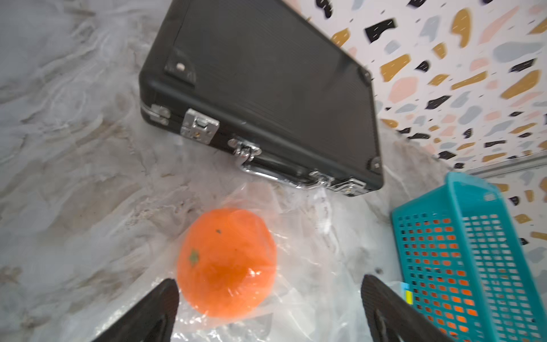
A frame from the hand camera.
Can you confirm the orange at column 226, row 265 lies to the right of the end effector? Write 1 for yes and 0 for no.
0
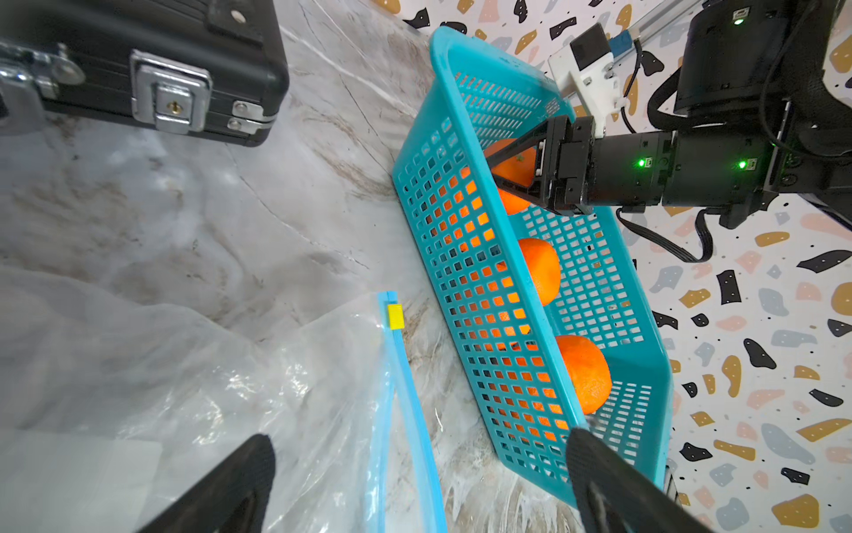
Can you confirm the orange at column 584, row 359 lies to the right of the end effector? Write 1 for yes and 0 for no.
1
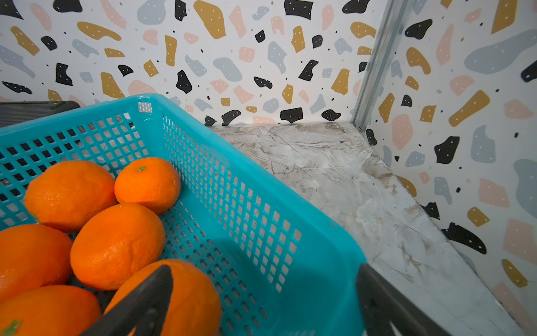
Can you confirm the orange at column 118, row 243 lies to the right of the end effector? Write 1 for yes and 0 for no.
0
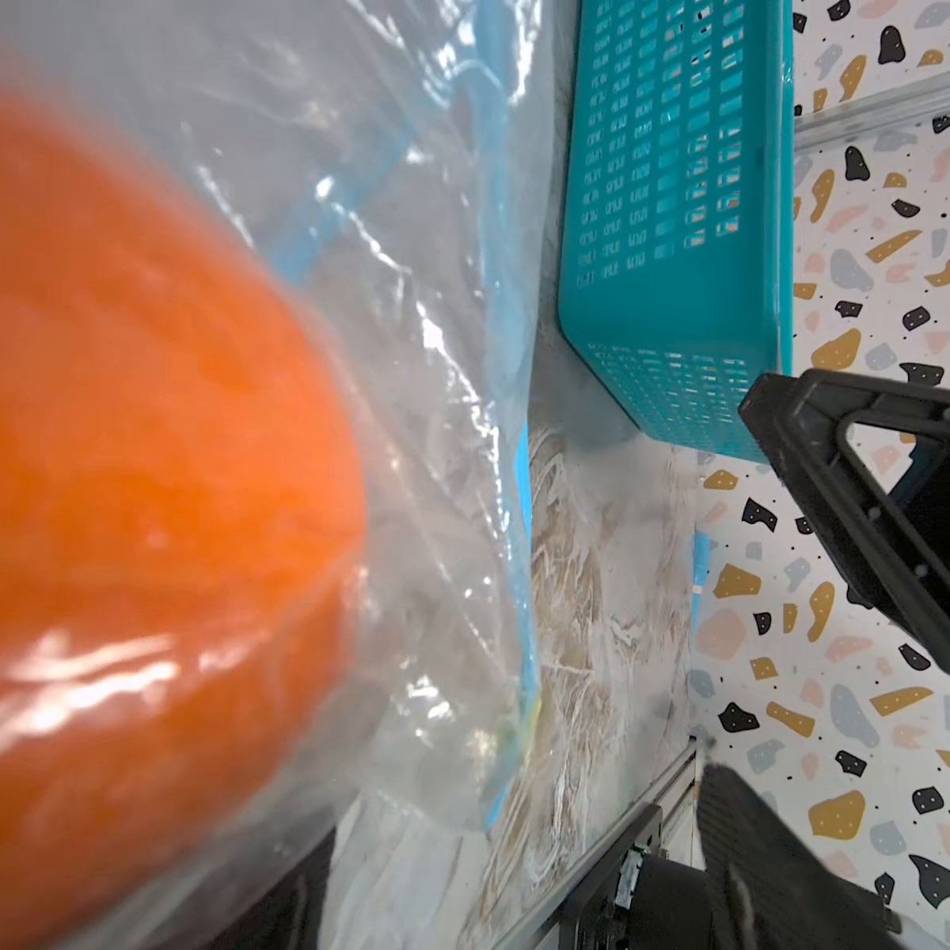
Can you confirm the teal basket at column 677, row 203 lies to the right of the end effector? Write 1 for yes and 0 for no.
1
